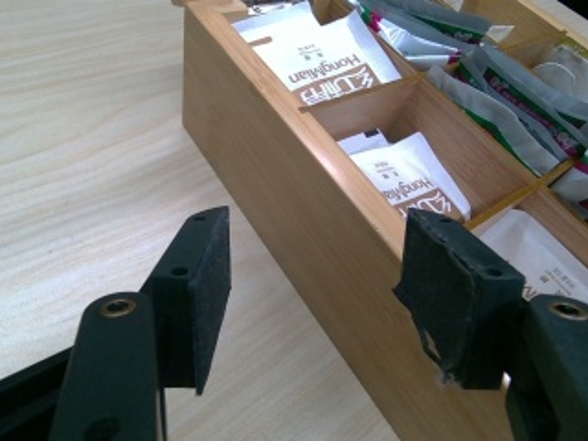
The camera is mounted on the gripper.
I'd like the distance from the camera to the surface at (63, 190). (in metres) 0.192 metres
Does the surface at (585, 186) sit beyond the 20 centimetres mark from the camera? no
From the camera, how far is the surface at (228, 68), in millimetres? 167 millimetres
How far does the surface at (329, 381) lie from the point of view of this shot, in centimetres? 17.0 centimetres
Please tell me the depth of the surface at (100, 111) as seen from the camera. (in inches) 8.9 inches
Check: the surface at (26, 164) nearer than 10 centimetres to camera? no
